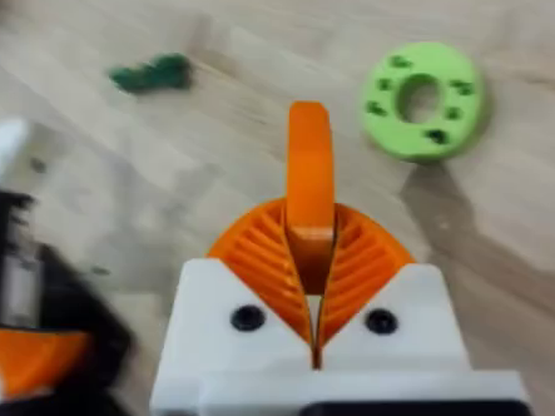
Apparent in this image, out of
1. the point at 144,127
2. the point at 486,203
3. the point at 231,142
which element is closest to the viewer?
the point at 486,203

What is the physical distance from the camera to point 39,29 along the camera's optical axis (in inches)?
25.67

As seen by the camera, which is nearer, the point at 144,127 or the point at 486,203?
the point at 486,203

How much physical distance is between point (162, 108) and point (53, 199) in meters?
0.201

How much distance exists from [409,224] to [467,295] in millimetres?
66

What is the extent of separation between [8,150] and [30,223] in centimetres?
32.6

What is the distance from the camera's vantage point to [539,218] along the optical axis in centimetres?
29.9

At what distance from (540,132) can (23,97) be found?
0.645 metres

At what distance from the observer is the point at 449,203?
1.089 ft

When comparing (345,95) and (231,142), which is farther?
(231,142)

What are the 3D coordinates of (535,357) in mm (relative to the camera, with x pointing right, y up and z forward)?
(166, -97, 287)

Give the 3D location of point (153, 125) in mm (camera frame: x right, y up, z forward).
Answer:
(-136, 90, 511)

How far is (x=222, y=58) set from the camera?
0.470m

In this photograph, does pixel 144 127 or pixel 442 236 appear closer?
pixel 442 236

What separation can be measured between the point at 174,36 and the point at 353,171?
10.74 inches

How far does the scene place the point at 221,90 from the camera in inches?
18.32

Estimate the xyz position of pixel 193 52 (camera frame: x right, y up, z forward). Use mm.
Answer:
(-89, 167, 493)

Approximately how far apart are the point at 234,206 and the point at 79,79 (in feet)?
1.003

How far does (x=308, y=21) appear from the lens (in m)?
0.423

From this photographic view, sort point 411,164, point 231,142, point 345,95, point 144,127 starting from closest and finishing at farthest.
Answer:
point 411,164 < point 345,95 < point 231,142 < point 144,127

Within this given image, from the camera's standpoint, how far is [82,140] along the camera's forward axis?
57.3cm

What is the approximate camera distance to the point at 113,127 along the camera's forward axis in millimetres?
546

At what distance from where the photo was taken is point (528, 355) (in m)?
0.289
